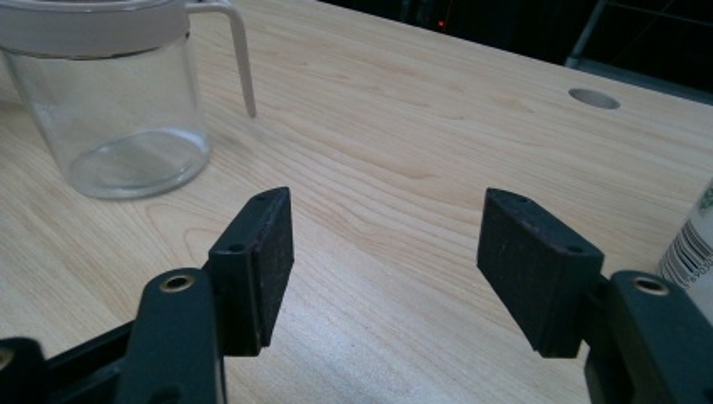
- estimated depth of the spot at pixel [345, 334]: 15 centimeters
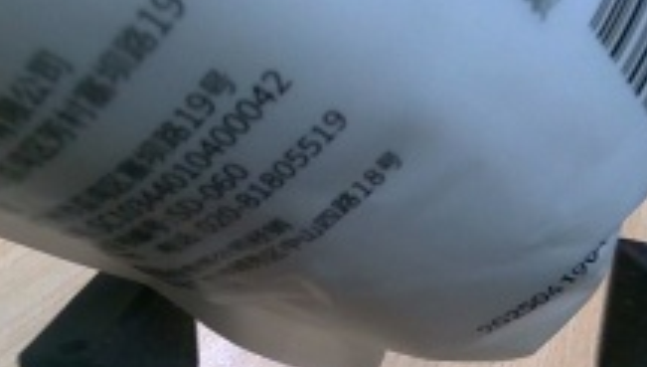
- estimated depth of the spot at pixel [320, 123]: 6 centimeters
